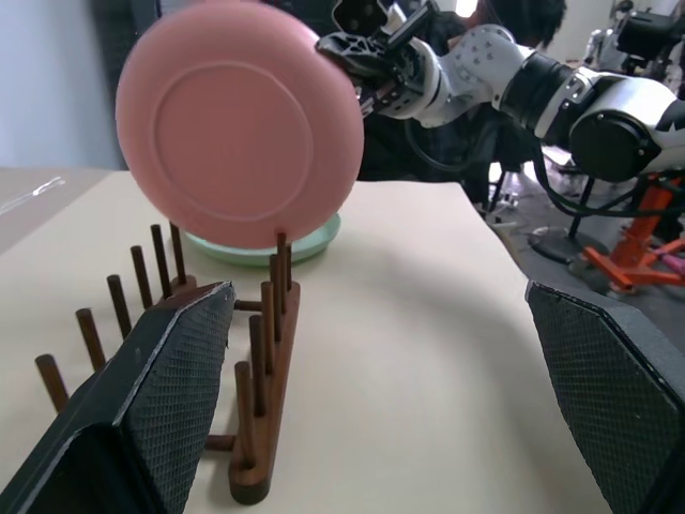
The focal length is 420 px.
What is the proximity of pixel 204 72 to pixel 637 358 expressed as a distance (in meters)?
0.299

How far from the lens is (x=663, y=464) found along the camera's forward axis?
0.061m

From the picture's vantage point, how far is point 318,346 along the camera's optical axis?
0.366m

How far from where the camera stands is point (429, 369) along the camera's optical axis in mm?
351

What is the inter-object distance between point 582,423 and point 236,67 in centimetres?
28.8

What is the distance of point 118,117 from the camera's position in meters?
0.304

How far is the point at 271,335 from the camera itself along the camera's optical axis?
0.298 metres

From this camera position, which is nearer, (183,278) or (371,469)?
(371,469)

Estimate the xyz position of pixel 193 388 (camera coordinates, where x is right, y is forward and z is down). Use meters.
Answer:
(-0.028, 0.076, 0.023)

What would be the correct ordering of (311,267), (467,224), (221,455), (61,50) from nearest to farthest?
(221,455), (311,267), (467,224), (61,50)

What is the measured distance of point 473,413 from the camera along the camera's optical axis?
1.028 ft

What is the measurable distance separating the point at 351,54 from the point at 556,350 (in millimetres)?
282

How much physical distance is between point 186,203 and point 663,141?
36.7cm

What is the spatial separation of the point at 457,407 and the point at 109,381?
29.8 centimetres

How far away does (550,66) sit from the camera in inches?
14.08

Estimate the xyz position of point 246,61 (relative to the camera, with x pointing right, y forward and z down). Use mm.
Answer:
(-66, 282, -136)

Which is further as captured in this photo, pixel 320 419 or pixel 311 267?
pixel 311 267

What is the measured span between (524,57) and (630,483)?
38.8 centimetres

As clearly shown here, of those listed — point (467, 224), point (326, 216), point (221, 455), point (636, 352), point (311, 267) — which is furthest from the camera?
point (467, 224)

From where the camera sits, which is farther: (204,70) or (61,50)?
(61,50)

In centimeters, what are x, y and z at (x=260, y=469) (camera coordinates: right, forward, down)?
(-5.0, 24.8, 12.3)

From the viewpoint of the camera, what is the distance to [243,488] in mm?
241

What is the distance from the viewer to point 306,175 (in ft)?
1.060
